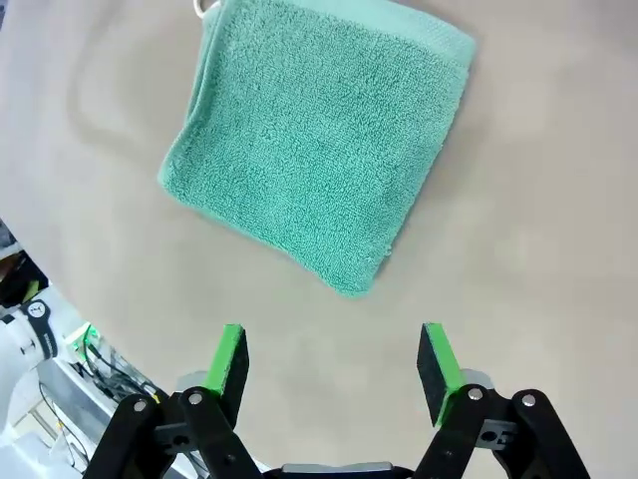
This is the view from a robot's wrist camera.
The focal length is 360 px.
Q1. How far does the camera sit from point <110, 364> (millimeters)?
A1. 647 mm.

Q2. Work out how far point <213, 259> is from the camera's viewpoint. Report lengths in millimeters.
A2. It's roughly 300 mm from the lens.

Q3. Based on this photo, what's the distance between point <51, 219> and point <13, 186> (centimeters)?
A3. approx 13.6 cm

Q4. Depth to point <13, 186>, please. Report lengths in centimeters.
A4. The camera is 41.0 cm from point <13, 186>.

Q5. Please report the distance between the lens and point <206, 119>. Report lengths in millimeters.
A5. Roughly 227 mm from the viewpoint.

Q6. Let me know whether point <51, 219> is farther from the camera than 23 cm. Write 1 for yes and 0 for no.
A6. 1

